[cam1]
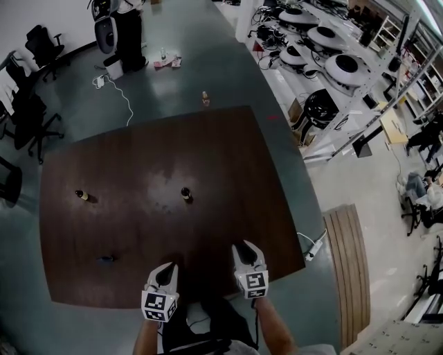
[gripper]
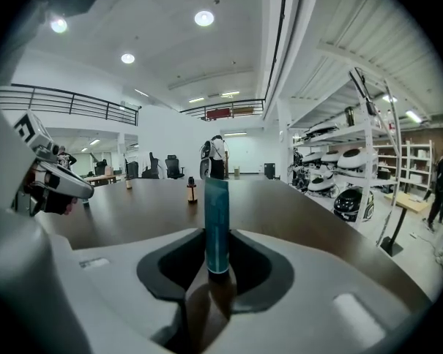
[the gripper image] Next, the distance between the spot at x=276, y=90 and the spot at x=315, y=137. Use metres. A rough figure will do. 1.8
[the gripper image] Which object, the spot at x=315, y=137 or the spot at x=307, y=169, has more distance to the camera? spot at x=307, y=169
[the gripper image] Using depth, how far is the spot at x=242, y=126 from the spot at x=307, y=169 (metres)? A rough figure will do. 3.9
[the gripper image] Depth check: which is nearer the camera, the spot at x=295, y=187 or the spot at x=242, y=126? spot at x=295, y=187
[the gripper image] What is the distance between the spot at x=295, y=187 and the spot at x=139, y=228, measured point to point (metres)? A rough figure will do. 2.3
